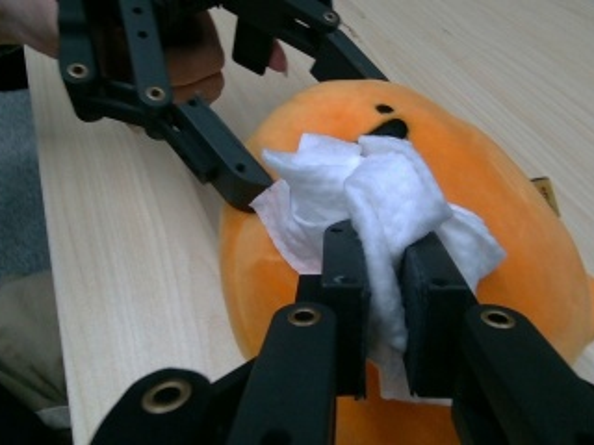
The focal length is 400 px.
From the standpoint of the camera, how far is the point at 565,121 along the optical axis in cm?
27.8

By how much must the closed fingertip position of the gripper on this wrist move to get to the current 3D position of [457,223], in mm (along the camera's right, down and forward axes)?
(18, -6, -20)

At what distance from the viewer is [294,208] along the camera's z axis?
10.8 cm

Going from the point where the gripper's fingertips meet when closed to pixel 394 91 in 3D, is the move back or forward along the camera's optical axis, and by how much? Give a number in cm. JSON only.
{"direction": "forward", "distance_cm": 2.5}

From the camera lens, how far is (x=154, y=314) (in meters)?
0.205

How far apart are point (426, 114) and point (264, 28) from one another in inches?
3.64

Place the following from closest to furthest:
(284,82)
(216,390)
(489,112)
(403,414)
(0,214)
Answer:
(216,390), (403,414), (489,112), (284,82), (0,214)

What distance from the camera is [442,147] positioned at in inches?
4.35

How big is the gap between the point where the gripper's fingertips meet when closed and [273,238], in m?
0.026

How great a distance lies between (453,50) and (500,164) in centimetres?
27.5

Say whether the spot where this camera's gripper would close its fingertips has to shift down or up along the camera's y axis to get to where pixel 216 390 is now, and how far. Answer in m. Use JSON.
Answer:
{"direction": "down", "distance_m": 0.019}

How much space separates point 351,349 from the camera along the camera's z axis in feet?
0.242

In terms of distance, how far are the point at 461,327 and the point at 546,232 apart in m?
0.052

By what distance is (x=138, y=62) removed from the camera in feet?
0.451

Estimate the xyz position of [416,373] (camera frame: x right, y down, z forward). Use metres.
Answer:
(0.023, 0.028, 0.074)

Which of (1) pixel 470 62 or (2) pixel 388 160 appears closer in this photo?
(2) pixel 388 160

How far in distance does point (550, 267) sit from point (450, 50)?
0.301 meters

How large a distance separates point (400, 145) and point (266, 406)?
7.4 cm

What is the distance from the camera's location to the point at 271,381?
55mm

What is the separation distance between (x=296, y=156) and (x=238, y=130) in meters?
0.188

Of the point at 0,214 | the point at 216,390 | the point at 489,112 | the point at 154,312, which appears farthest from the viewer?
the point at 0,214

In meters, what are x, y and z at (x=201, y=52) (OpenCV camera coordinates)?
(-0.045, -0.082, 0.198)

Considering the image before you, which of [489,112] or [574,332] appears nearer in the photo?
[574,332]

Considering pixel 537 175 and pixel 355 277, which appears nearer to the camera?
pixel 355 277

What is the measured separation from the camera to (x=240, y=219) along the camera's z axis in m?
0.127

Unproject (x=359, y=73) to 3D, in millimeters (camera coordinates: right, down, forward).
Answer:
(25, -60, 161)

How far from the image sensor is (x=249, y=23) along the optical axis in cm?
17.7
